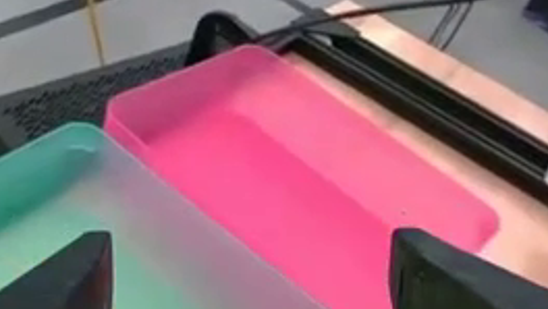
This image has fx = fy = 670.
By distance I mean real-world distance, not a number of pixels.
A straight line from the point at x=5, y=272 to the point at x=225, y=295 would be 0.142 metres long.
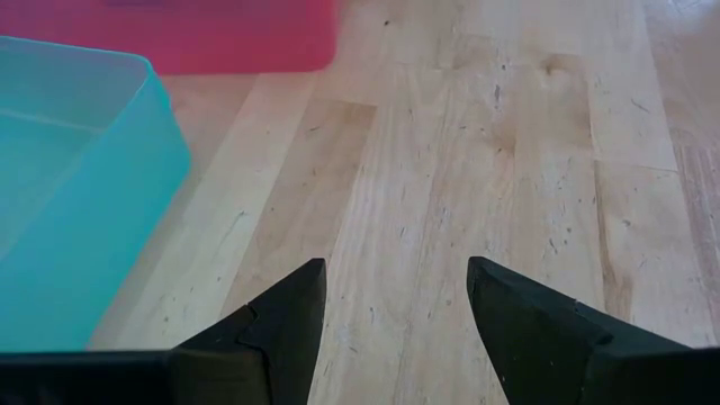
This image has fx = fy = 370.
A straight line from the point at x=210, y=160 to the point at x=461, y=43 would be 0.204 metres long.
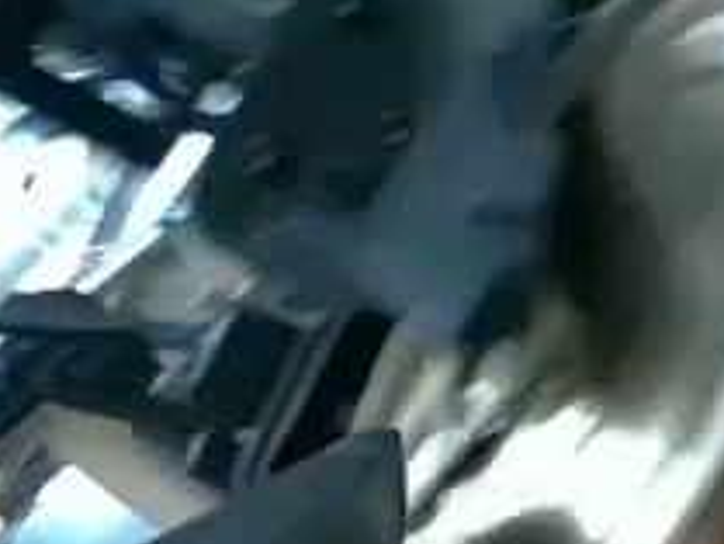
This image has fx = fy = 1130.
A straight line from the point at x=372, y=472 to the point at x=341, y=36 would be 0.071 metres long.
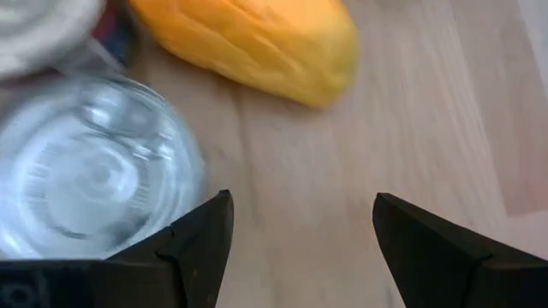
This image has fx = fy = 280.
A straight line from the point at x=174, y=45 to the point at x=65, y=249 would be 0.092 metres long.
